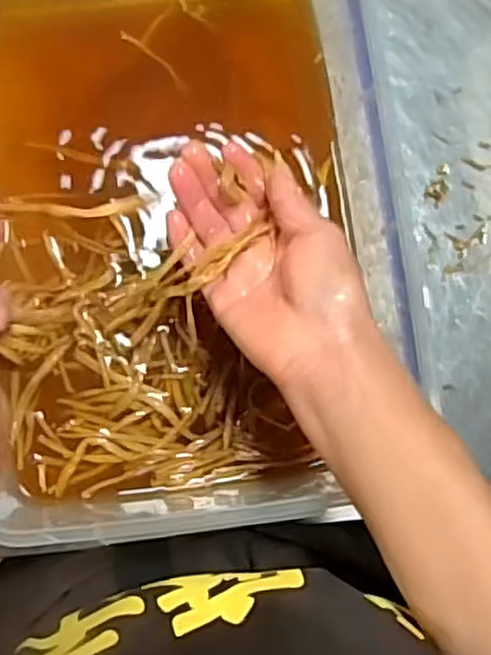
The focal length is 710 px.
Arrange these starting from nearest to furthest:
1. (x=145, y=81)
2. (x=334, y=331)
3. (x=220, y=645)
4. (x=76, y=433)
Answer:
1. (x=220, y=645)
2. (x=334, y=331)
3. (x=76, y=433)
4. (x=145, y=81)

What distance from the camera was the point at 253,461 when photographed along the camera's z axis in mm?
444

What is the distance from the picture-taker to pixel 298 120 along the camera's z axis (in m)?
0.51

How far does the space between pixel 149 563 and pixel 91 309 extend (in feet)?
0.51

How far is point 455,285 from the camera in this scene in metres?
0.53

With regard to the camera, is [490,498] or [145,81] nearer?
[490,498]

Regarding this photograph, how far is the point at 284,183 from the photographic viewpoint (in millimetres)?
368

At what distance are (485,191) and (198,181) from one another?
0.26 meters

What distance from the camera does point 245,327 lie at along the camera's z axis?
0.35 m

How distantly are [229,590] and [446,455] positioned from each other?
0.373ft

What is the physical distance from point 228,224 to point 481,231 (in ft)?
0.77

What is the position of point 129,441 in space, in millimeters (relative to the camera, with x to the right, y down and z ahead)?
(-73, 71, 437)

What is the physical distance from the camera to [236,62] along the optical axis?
492 mm

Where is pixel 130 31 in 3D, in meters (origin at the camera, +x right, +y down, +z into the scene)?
(-0.077, -0.195, 0.467)

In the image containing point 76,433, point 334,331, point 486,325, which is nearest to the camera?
point 334,331

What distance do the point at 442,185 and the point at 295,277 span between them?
0.796 ft

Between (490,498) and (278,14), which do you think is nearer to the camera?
(490,498)

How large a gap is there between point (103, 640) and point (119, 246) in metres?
0.23

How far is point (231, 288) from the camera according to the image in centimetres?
37.5

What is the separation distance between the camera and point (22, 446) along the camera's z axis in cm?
42.7

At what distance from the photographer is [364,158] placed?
43.0cm

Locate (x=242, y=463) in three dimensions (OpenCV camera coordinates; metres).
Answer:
(-0.003, 0.084, 0.444)

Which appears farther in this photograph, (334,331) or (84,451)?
(84,451)
